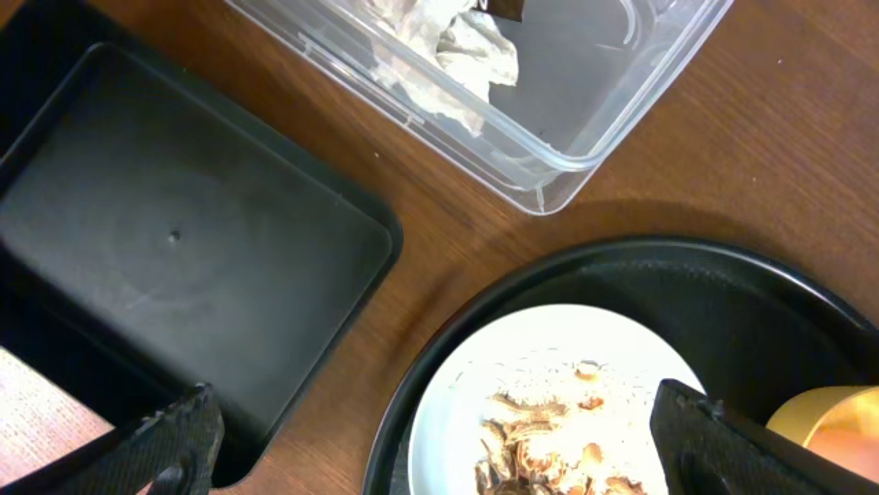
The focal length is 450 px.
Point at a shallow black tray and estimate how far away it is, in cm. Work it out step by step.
Location: (199, 253)
Edge pixels: (45, 374), (229, 102)
Size in pixels = √((229 − 45)² + (374 − 102)²) = 328 px
Physical size ≈ 19.5 cm
Depth = focal length × physical size / size in pixels = 450 × 19.5 / 328 = 26.8 cm
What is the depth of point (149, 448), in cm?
7.2
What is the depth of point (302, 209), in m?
0.296
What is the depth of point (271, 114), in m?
0.304
